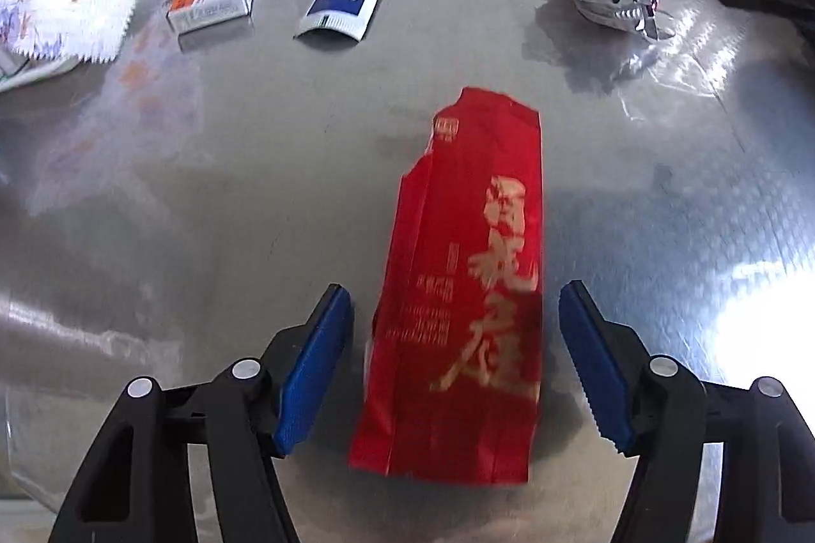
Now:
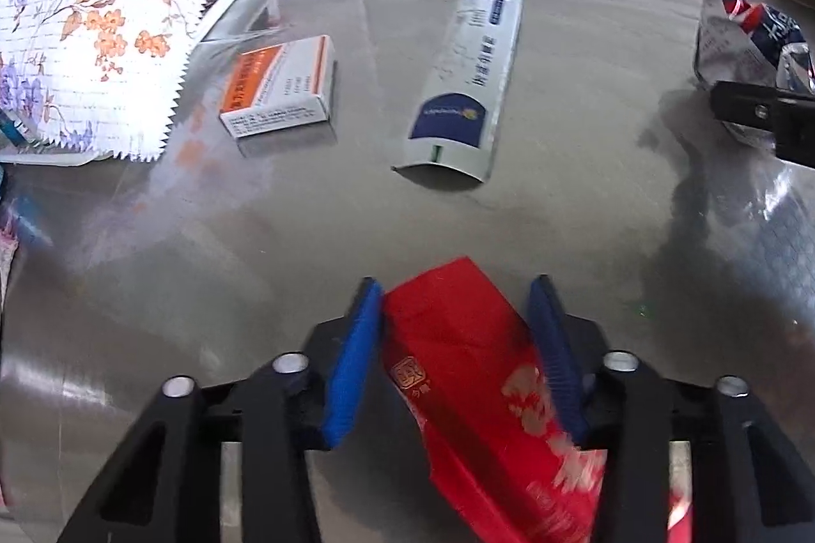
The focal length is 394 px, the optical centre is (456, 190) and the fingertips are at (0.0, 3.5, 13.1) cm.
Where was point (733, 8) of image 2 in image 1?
out of view
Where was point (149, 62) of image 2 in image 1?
out of view
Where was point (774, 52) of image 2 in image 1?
out of view
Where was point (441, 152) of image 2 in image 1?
[328, 20]
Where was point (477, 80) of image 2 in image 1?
out of view
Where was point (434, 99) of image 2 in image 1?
out of view
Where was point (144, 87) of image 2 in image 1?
[106, 7]
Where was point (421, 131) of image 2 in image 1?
[315, 9]
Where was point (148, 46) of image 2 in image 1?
out of view
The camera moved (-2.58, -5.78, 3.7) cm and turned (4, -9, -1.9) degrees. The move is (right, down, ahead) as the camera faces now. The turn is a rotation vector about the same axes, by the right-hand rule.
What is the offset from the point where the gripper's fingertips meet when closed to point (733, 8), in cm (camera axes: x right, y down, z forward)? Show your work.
Match in image 1: out of view, so can't triangulate
Depth ≈ 13.6 cm
Right of the camera ≈ 13.0 cm
Down from the camera ≈ -8.5 cm
From the fingertips = (right, down, depth) - fingertips = (13.0, -8.5, 13.6) - (0.0, 3.5, 13.1) = (13.0, -12.0, 0.5) cm
If I closed now, would that point be between the fingertips? no
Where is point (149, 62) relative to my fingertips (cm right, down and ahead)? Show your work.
Match in image 1: out of view, so can't triangulate
Depth ≈ 16.5 cm
Right of the camera ≈ -17.6 cm
Down from the camera ≈ -7.3 cm
From the fingertips = (right, down, depth) - fingertips = (-17.6, -7.3, 16.5) - (0.0, 3.5, 13.1) = (-17.6, -10.8, 3.4) cm
If I closed now, would that point be between the fingertips? no
